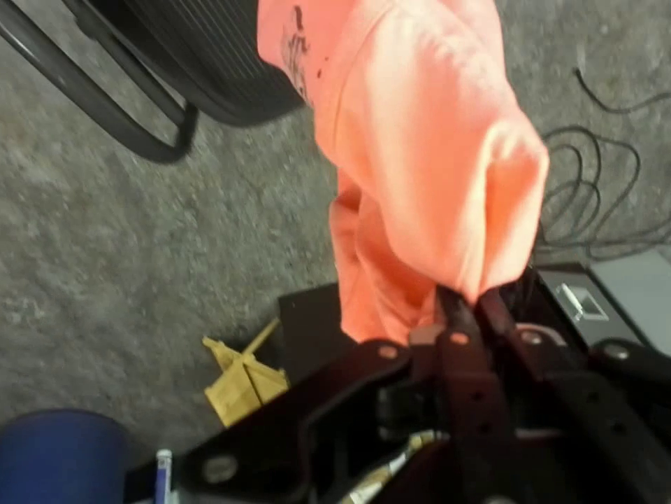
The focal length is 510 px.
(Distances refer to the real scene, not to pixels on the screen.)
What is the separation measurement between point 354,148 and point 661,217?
7.270 ft

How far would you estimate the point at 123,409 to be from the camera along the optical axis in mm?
2102

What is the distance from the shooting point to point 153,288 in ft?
5.63

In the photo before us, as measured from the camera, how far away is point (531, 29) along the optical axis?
1.33 meters

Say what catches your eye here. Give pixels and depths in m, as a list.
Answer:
- sweatshirt [426,133]: 0.149 m

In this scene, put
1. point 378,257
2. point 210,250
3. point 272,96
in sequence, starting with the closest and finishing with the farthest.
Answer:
point 378,257, point 272,96, point 210,250

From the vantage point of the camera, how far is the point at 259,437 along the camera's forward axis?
0.09 m

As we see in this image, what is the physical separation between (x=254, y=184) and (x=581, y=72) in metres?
1.00

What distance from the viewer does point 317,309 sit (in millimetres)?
1803

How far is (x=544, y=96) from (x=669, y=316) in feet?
3.13

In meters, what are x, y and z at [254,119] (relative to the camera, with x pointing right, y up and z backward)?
(-0.133, 0.221, -0.864)

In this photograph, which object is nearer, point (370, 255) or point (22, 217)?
point (370, 255)

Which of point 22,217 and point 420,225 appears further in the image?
point 22,217

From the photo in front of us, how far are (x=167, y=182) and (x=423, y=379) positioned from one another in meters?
1.45

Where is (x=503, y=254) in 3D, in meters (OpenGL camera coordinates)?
(0.050, -0.001, -0.150)

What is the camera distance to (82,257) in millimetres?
1581

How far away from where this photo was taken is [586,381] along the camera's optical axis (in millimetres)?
99

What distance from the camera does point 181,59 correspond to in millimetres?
769
